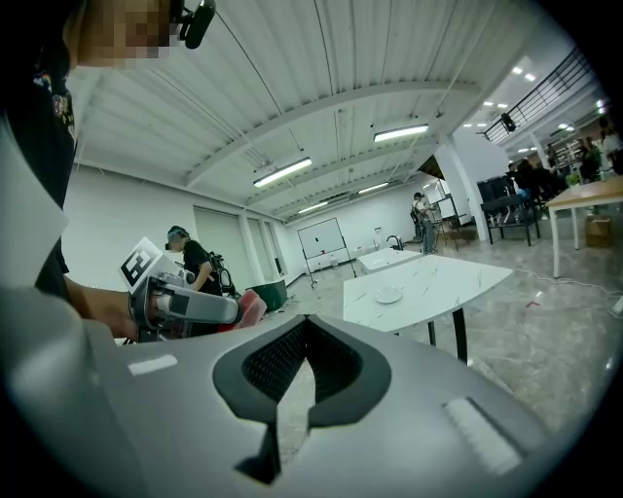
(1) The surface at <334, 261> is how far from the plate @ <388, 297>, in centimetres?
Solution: 456.7 cm
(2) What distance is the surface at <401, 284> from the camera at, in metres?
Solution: 0.690 m
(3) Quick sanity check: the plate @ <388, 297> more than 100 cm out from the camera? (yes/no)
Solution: no
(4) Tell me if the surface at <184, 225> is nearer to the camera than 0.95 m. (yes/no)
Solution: no
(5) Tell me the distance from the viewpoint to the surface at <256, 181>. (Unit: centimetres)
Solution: 275.6 cm
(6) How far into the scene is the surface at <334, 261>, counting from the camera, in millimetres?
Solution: 5131 mm
